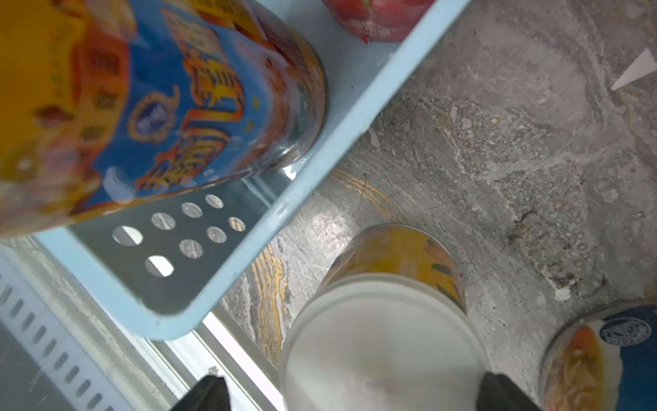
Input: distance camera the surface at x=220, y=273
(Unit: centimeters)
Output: 10.2 cm.
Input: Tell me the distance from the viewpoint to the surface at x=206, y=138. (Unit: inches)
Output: 3.4 in.
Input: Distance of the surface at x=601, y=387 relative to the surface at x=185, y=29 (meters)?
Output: 0.169 m.
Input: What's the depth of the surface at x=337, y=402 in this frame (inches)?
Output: 4.1 in.
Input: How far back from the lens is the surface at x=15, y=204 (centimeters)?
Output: 5.8 cm.
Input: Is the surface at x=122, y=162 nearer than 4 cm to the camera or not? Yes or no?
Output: No.
